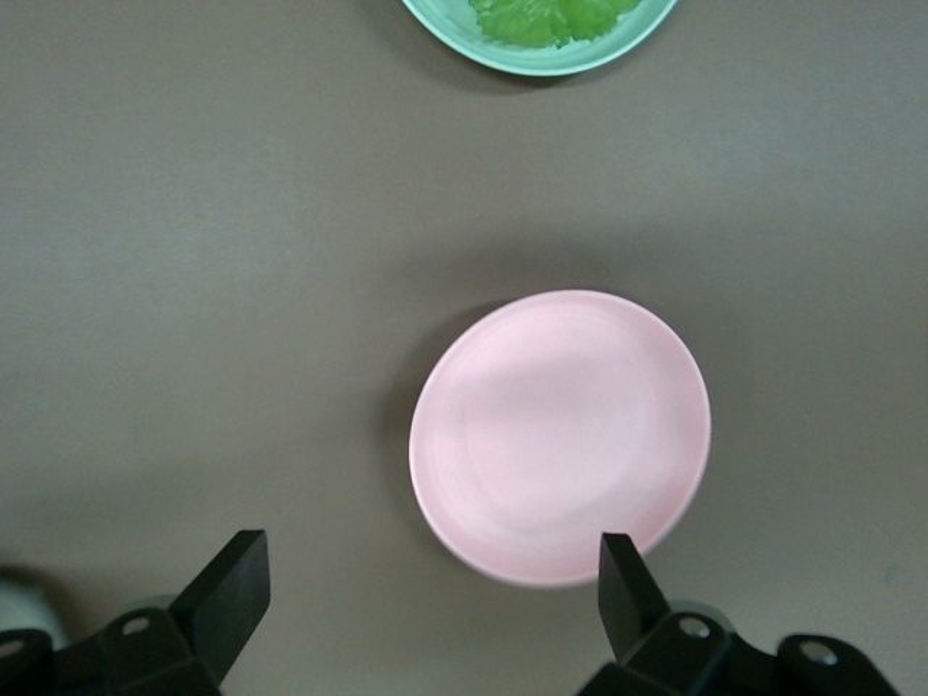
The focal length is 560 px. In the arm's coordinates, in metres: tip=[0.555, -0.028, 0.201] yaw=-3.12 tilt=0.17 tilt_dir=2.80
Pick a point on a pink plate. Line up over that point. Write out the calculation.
Pink plate: pixel (561, 424)
Spot straight below the gripper: (403, 403)
Error right in the image ≈ 0.108 m
Error up in the image ≈ -0.019 m
Image right, in the arm's axes = (cos(yaw), sin(yaw)) = (cos(-3.12), sin(-3.12)) = (-1.000, -0.022)
Image up, in the arm's axes = (-sin(yaw), cos(yaw)) = (0.022, -1.000)
Move = error right * image right + error up * image up = 0.108 * (-1.000, -0.022) + (-0.019) * (0.022, -1.000) = (-0.108, 0.017) m
New position = tip + move = (0.555, -0.028) + (-0.108, 0.017) = (0.447, -0.011) m
Length of the move = sqrt((-0.108)^2 + 0.017^2) = 0.109 m
Lined up to begin with (within 0.02 m)? 0.109 >= 0.02, so no
